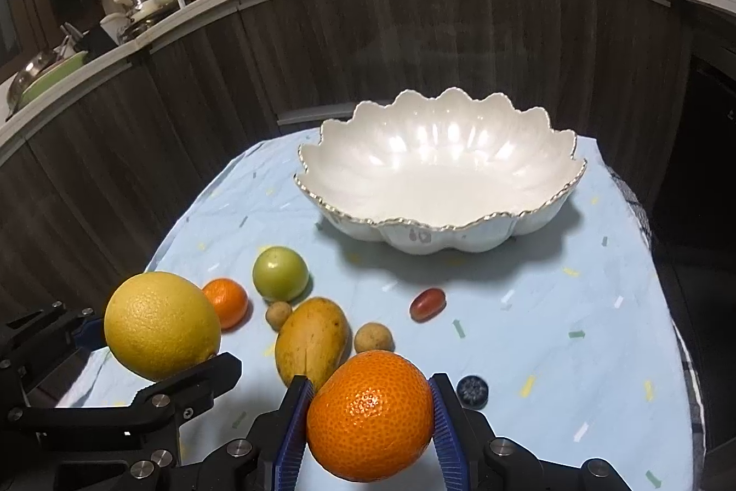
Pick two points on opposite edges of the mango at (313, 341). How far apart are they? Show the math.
Real size: about 6.5 cm
Edge pixels: (280, 379), (342, 309)
Apparent size = sqrt((342 - 280)^2 + (379 - 309)^2) = 94 px
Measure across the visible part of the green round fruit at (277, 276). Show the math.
Real size: about 4.7 cm
Edge pixels: (257, 291), (304, 259)
Apparent size = sqrt((304 - 257)^2 + (291 - 259)^2) = 57 px
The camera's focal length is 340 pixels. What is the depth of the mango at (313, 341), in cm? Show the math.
Distance from the camera = focal length * real size / apparent size = 340 * 6.5 / 94 = 23.5 cm
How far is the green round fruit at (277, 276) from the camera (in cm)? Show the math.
Distance from the camera = focal length * real size / apparent size = 340 * 4.7 / 57 = 28.0 cm
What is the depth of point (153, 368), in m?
0.123
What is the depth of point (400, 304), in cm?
26.5
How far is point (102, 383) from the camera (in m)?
0.259
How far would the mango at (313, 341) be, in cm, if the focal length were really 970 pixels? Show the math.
Distance from the camera = focal length * real size / apparent size = 970 * 6.5 / 94 = 67.1 cm
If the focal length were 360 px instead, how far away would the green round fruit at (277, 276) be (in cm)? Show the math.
Distance from the camera = focal length * real size / apparent size = 360 * 4.7 / 57 = 29.7 cm
